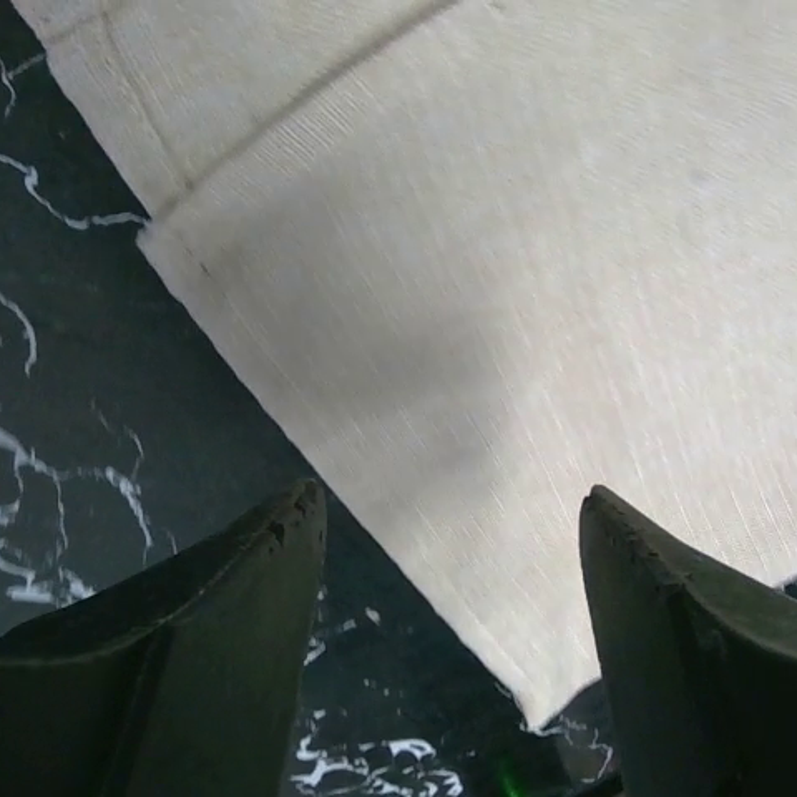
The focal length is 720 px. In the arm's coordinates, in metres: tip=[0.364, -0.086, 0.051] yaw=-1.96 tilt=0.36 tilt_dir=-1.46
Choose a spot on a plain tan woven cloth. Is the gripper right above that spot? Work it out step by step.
Plain tan woven cloth: at (724, 256)
Where the gripper would land: (406, 392)
Offset right in the picture ≈ 0.082 m
Offset up in the picture ≈ 0.024 m
Picture right, in the arm's axes = (cos(yaw), sin(yaw)) = (cos(-1.96), sin(-1.96)) = (-0.379, -0.925)
Picture up, in the arm's axes = (-sin(yaw), cos(yaw)) = (0.925, -0.379)
Move = offset right × picture right + offset up × picture up = 0.082 × (-0.379, -0.925) + 0.024 × (0.925, -0.379) = (-0.009, -0.085) m
New position = tip + move = (0.364, -0.086) + (-0.009, -0.085) = (0.355, -0.171) m
Distance to move = √((-0.009)² + (-0.085)²) = 0.085 m
Lined up (within 0.02 m)? 0.085 ≥ 0.02, so no
